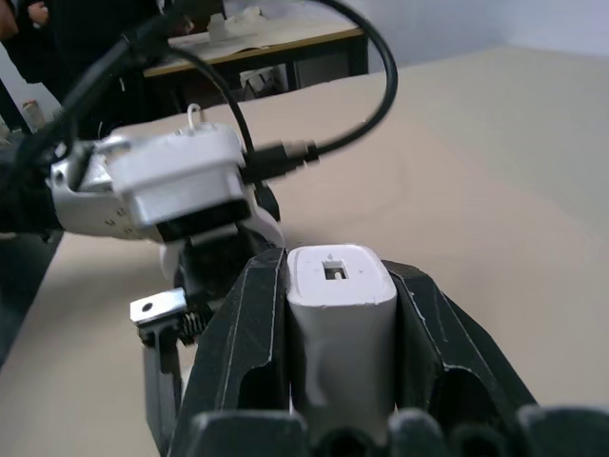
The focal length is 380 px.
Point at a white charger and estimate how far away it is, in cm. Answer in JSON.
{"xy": [341, 292], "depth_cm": 7.3}
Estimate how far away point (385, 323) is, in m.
0.071
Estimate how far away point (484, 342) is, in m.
0.064
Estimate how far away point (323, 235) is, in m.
0.283
